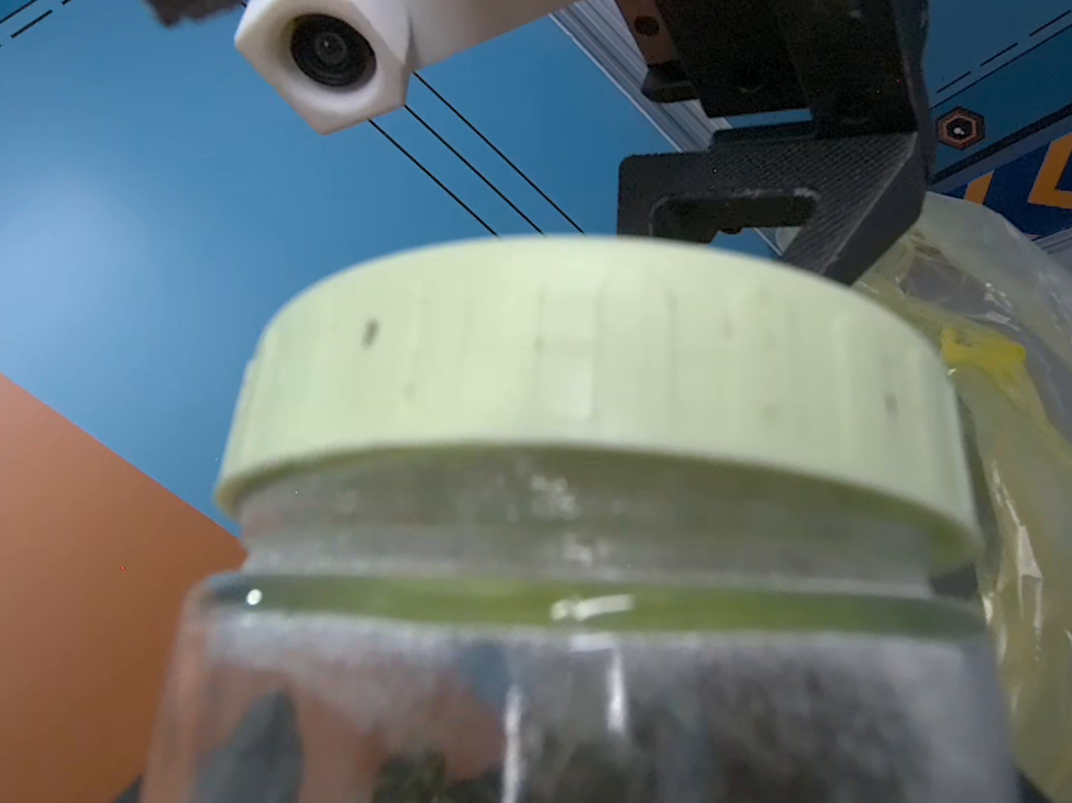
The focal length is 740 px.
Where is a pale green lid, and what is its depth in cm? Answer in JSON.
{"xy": [614, 343], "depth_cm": 5.4}
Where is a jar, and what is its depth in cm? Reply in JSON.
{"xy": [584, 714], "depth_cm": 4.8}
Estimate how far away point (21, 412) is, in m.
0.459
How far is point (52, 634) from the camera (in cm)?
43.6
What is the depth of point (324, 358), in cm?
6.0
